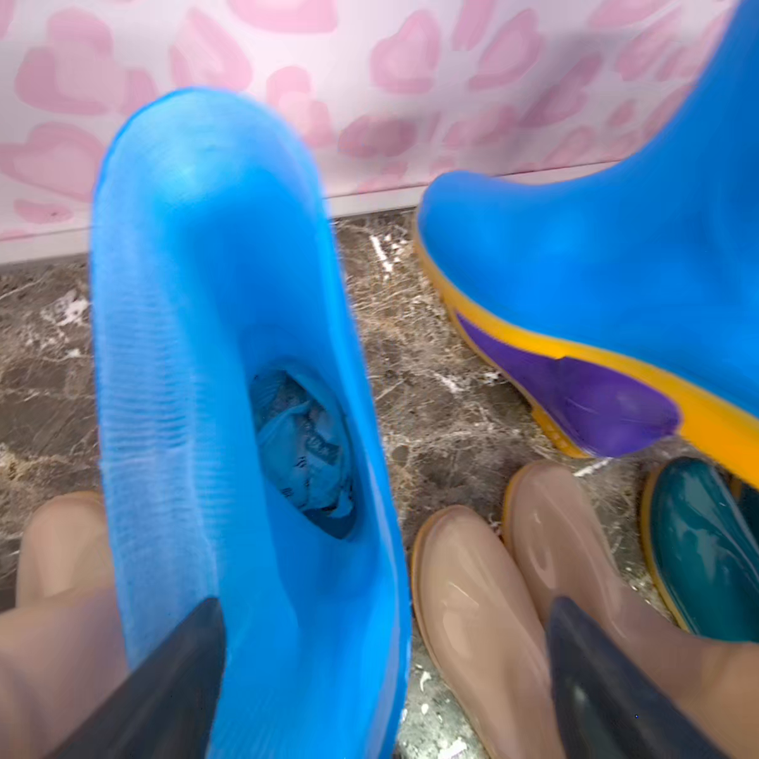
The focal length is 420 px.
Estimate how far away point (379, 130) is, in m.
0.378
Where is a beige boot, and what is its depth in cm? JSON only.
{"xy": [480, 628], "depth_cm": 30.2}
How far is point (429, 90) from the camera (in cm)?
35.4
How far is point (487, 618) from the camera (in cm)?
30.3
